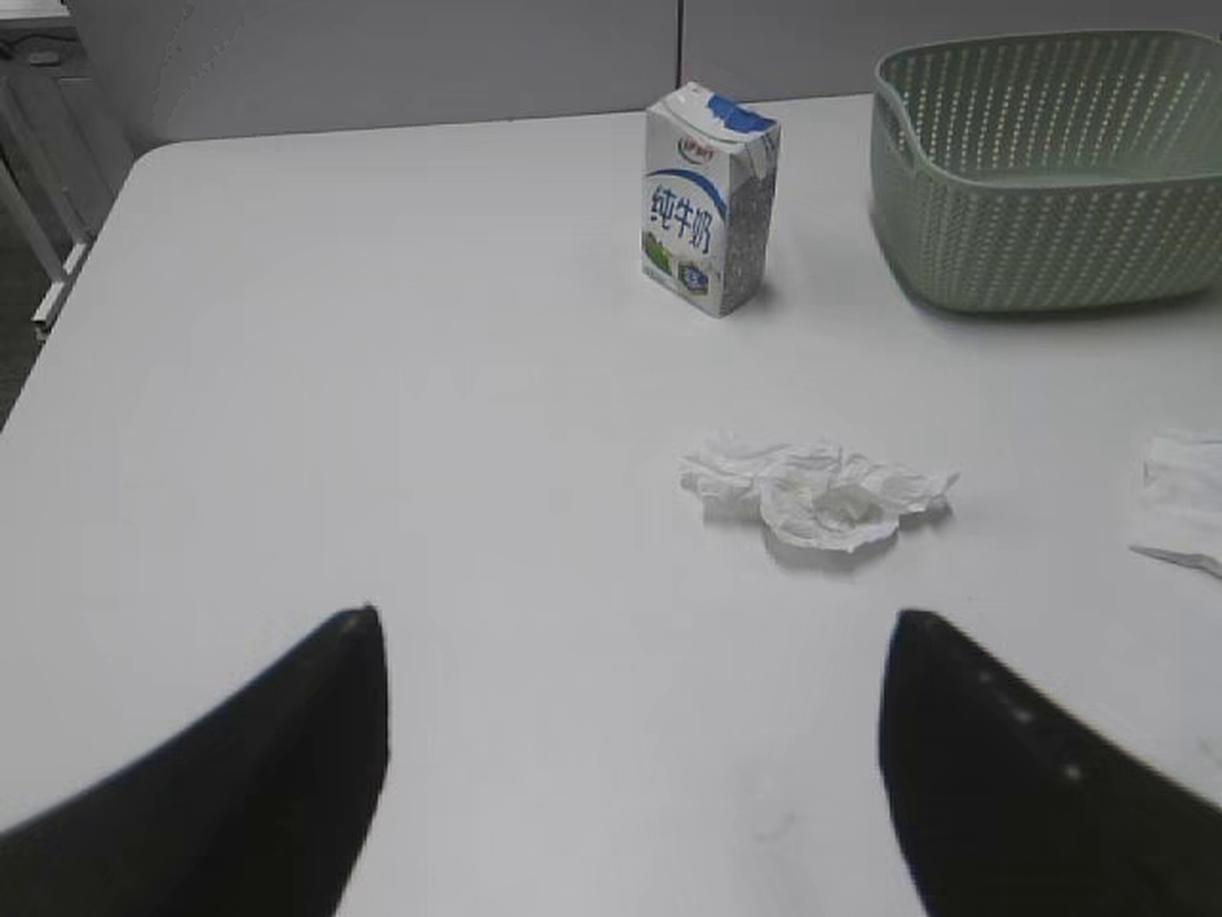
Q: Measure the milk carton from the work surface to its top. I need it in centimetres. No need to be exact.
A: 10
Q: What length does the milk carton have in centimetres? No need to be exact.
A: 11
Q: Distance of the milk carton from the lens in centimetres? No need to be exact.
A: 48
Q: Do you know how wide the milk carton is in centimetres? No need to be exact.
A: 7
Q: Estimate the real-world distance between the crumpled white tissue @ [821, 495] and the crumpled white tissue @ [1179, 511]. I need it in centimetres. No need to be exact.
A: 16
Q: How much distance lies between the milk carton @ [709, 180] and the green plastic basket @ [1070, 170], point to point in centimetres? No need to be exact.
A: 28
